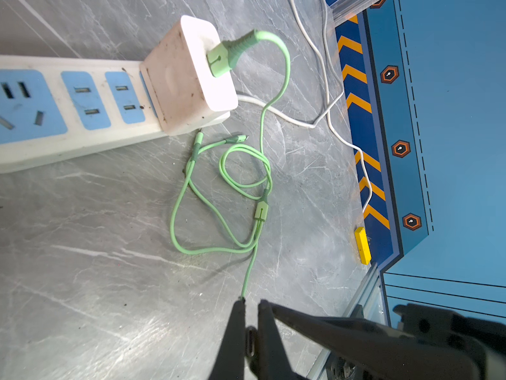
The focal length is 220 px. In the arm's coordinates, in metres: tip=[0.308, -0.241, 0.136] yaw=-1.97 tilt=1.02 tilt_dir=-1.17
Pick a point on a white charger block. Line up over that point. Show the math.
White charger block: at (198, 98)
Going straight down, the gripper lands at: (140, 277)
Gap right in the picture ≈ -0.006 m (measured parallel to the ground, though from here the point appears right of the landing spot)
Gap up in the picture ≈ 0.112 m
Picture right, in the arm's axes = (cos(yaw), sin(yaw)) = (cos(-1.97), sin(-1.97)) = (-0.389, -0.921)
Picture up, in the arm's axes = (-sin(yaw), cos(yaw)) = (0.921, -0.389)
Move = gap right · picture right + gap up · picture up = -0.006 · (-0.389, -0.921) + 0.112 · (0.921, -0.389) = (0.105, -0.038) m
New position = tip + move = (0.308, -0.241) + (0.105, -0.038) = (0.413, -0.279) m
Length of the move = √(0.105² + (-0.038)²) = 0.112 m
Lined up to begin with (within 0.02 m)? 0.112 ≥ 0.02, so no
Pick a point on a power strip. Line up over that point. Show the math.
Power strip: at (37, 111)
Going straight down, the gripper lands at: (140, 277)
Gap right in the picture ≈ -0.073 m
Gap up in the picture ≈ 0.094 m
Picture right, in the arm's axes = (cos(yaw), sin(yaw)) = (cos(-1.97), sin(-1.97)) = (-0.389, -0.921)
Picture up, in the arm's axes = (-sin(yaw), cos(yaw)) = (0.921, -0.389)
Move = gap right · picture right + gap up · picture up = -0.073 · (-0.389, -0.921) + 0.094 · (0.921, -0.389) = (0.115, 0.031) m
New position = tip + move = (0.308, -0.241) + (0.115, 0.031) = (0.423, -0.210) m
Length of the move = √(0.115² + 0.031²) = 0.119 m
Lined up to begin with (within 0.02 m)? 0.119 ≥ 0.02, so no
